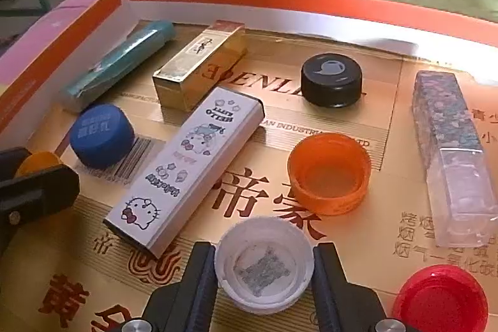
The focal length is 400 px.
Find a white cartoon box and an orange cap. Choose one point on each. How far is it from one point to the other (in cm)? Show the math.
White cartoon box: pixel (186, 165), depth: about 14.7 cm
Orange cap: pixel (329, 172), depth: about 14.9 cm
Gap across the image: about 5.4 cm
Depth gap = 14.9 - 14.7 = 0.2 cm
Total distance = sqrt(gap across the image^2 + depth gap^2) = sqrt(5.4^2 + 0.2^2) = 5.4 cm
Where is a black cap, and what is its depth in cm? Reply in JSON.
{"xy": [332, 79], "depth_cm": 17.8}
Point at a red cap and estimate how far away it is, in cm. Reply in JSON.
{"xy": [441, 306], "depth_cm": 10.9}
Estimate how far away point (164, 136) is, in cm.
17.6
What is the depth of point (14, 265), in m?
0.143
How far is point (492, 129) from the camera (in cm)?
16.4
